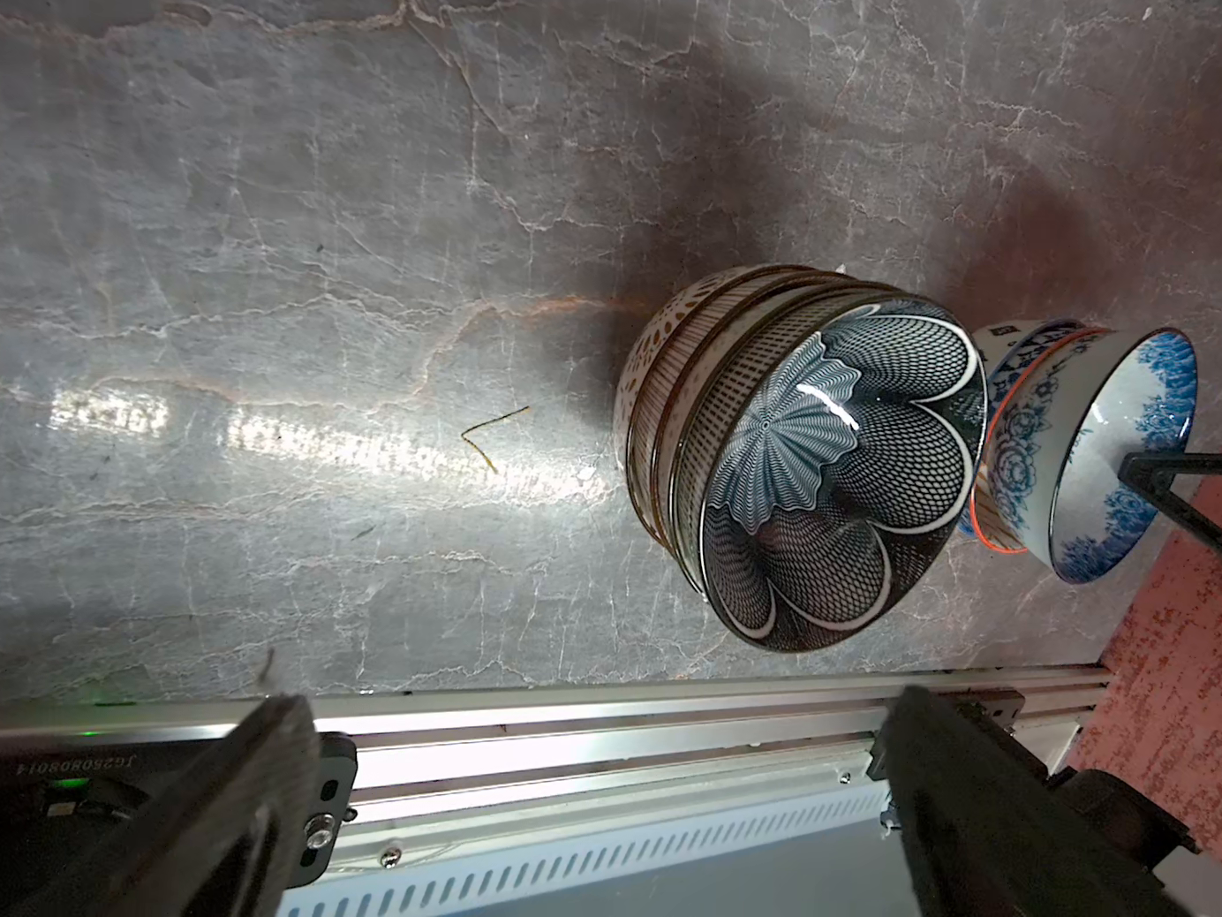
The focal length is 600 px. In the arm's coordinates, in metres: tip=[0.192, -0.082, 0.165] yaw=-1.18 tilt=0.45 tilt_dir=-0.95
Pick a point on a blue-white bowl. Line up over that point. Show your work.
Blue-white bowl: at (1041, 469)
Where the gripper would land: (420, 385)
Error right in the image ≈ 0.245 m
Error up in the image ≈ -0.046 m
Image right, in the arm's axes = (cos(yaw), sin(yaw)) = (cos(-1.18), sin(-1.18)) = (0.381, -0.925)
Image up, in the arm's axes = (-sin(yaw), cos(yaw)) = (0.925, 0.381)
Move = error right · image right + error up · image up = 0.245 · (0.381, -0.925) + (-0.046) · (0.925, 0.381) = (0.051, -0.244) m
Target = tip + move = (0.192, -0.082) + (0.051, -0.244) = (0.243, -0.326) m
Length of the move = √(0.051² + (-0.244)²) = 0.249 m
Already lined up (within 0.02 m)? 0.249 ≥ 0.02, so no
